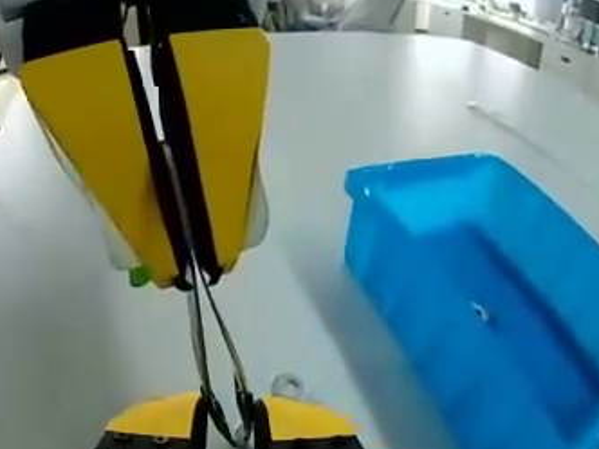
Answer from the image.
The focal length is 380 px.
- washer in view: yes
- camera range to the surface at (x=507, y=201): 22 cm
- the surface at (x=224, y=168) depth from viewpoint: 7 cm
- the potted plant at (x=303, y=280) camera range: potted plant not visible
